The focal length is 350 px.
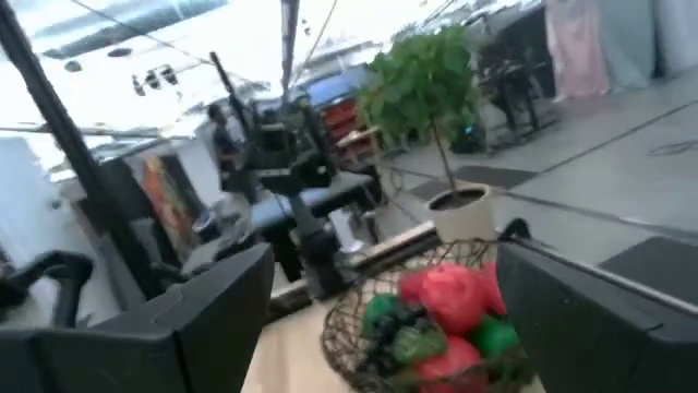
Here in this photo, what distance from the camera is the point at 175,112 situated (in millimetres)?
4689

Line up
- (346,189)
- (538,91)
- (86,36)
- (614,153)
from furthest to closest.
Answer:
(538,91)
(86,36)
(614,153)
(346,189)

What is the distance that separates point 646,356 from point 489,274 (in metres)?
0.41

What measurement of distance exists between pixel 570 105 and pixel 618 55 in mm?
927

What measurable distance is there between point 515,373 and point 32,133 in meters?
4.77

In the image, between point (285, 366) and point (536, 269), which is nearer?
point (536, 269)

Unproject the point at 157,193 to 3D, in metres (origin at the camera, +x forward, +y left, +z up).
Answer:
(3.981, 2.237, 0.046)

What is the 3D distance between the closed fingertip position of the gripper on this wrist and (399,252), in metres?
0.79

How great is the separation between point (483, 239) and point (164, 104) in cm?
501.1

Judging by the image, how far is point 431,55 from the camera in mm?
561

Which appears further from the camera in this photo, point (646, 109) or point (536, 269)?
point (646, 109)

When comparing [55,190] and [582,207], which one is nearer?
[582,207]

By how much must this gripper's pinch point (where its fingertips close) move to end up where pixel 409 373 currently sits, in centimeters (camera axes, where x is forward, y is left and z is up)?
(29.0, -5.3, -18.2)

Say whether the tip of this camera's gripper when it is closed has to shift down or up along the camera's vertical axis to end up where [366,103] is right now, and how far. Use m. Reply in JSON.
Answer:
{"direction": "up", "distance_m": 0.183}

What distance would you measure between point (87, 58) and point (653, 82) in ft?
23.80

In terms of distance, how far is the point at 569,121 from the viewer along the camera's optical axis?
477.1cm

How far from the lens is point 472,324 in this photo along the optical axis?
0.42 m

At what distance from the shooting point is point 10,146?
3.40 metres

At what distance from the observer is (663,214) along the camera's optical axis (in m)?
2.10

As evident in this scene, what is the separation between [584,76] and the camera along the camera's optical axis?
4.86 meters

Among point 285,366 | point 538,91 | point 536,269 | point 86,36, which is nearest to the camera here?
point 536,269

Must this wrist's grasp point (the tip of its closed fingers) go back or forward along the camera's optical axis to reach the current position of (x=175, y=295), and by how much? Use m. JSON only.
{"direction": "back", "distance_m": 0.039}

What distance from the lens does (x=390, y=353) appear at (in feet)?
1.32

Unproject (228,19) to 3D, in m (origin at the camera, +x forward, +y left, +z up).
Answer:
(4.765, 1.715, 2.436)

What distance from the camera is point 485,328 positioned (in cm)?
42.5

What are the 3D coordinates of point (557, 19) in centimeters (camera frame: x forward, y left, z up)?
(476.0, -278.4, 244.1)

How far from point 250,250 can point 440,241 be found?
814 millimetres
